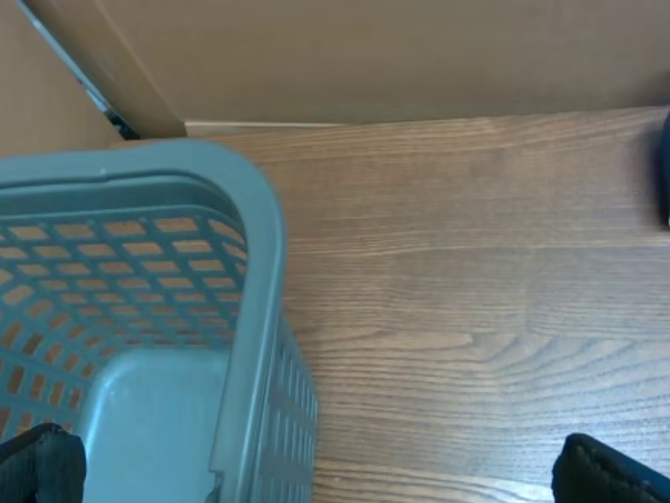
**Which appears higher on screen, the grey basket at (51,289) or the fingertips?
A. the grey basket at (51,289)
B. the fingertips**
A

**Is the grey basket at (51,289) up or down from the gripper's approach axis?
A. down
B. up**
A

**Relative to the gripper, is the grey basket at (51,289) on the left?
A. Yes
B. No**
A

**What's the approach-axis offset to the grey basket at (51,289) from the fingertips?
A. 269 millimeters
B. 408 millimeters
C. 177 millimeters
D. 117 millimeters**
A

